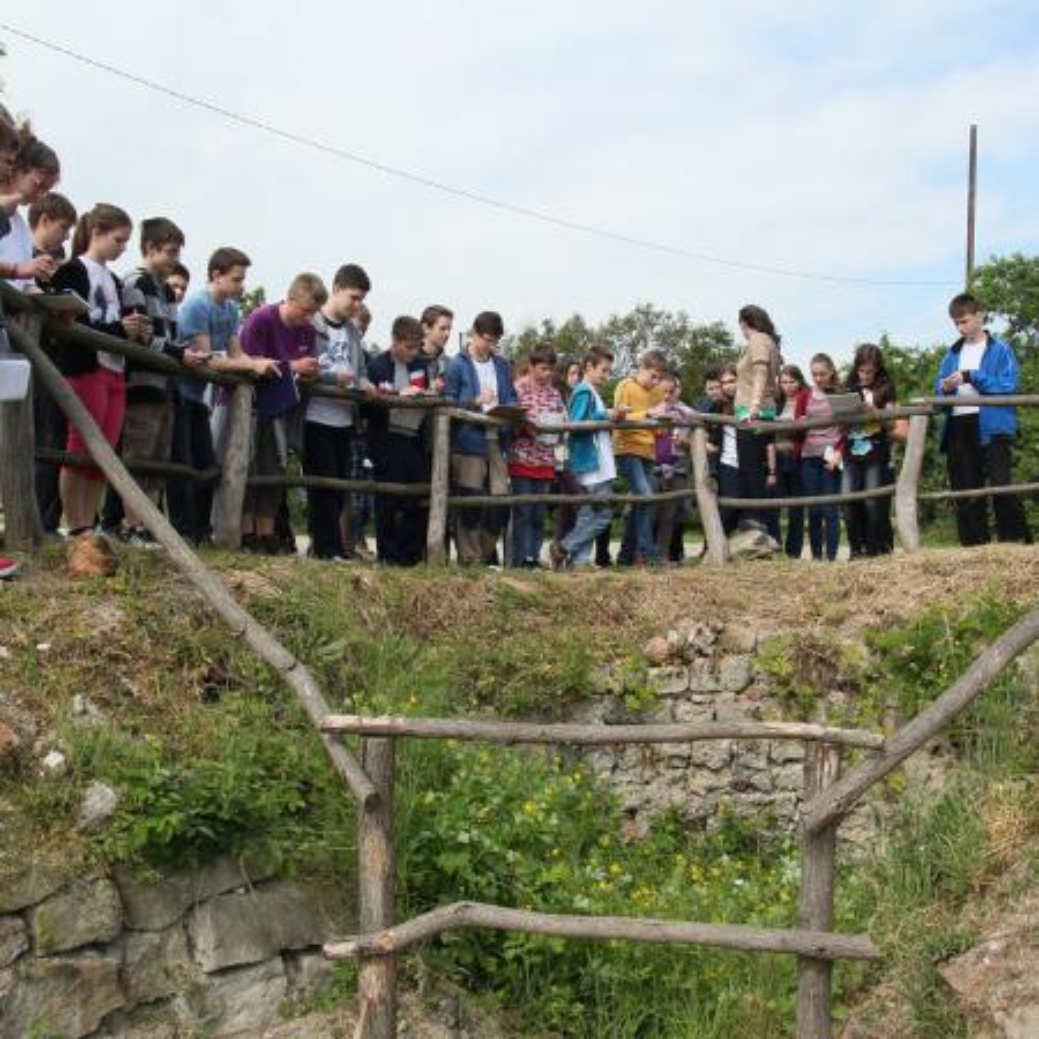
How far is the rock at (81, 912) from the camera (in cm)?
509.8
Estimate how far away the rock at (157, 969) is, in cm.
526.6
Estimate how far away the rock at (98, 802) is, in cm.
529.3
